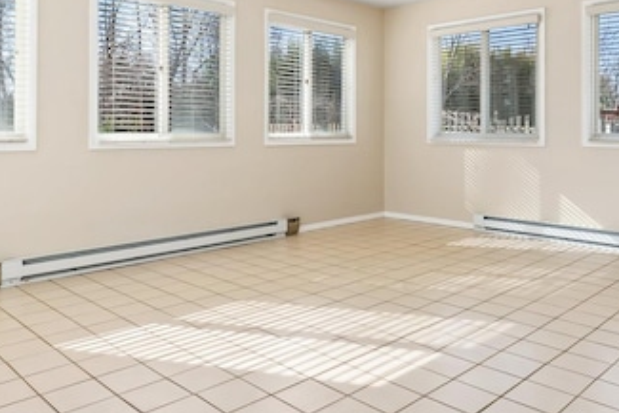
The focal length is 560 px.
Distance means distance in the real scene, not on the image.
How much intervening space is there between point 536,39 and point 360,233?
282 centimetres

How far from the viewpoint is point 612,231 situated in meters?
5.34

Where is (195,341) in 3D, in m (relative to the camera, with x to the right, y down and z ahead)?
(-0.61, 0.71, 3.15)

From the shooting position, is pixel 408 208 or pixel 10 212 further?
pixel 408 208

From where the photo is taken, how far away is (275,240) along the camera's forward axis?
587 centimetres

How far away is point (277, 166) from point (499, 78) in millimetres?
2670

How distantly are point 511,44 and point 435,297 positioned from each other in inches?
132

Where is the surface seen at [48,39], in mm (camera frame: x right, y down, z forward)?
(-2011, -1305, 4219)

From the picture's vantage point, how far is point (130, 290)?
4134mm

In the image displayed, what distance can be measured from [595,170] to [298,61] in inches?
130

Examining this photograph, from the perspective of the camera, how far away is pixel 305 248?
218 inches

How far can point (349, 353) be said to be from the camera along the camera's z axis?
301 cm

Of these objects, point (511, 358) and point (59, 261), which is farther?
point (59, 261)

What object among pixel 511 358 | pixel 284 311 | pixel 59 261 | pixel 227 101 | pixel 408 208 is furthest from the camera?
pixel 408 208

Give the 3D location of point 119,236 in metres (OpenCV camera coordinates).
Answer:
(-1.60, 0.23, 4.80)

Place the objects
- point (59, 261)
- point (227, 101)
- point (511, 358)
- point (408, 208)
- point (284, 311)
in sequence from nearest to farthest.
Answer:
point (511, 358), point (284, 311), point (59, 261), point (227, 101), point (408, 208)

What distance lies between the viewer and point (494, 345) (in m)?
3.08

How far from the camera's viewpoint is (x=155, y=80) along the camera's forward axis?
4940mm

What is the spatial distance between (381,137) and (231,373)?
4897mm

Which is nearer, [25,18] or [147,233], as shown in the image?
[25,18]

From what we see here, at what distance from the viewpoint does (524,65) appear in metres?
5.80

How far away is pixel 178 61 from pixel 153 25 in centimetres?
39

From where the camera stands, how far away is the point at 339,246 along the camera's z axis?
5621mm
